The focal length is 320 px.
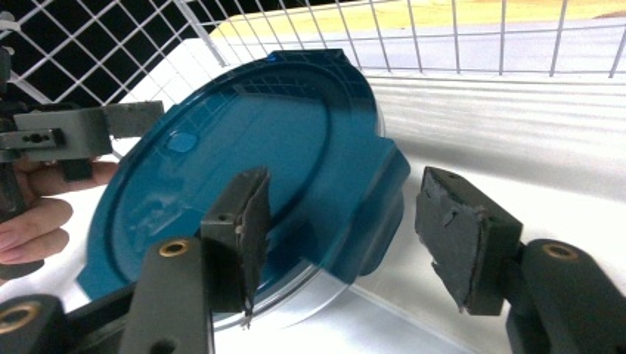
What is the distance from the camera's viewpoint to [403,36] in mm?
276

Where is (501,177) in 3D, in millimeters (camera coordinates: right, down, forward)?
(94, 1, 160)

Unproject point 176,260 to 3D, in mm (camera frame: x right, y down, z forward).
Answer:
(-26, 16, 62)

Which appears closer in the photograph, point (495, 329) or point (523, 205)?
point (495, 329)

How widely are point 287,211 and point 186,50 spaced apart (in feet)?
1.621

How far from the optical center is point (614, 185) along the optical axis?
0.137 m

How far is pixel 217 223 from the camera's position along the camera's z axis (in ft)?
0.224

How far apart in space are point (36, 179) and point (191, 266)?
0.186 m

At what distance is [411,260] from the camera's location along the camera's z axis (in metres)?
0.154

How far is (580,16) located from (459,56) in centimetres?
7.8

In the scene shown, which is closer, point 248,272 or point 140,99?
point 248,272

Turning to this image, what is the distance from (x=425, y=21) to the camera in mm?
288

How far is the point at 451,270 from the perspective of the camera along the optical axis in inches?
3.20

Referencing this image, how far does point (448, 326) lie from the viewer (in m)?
0.132

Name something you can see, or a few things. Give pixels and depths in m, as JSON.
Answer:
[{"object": "lid", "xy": [250, 123], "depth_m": 0.172}]

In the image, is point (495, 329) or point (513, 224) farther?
point (495, 329)

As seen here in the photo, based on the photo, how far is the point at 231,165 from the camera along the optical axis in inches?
6.24

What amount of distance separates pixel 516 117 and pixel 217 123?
0.167 metres
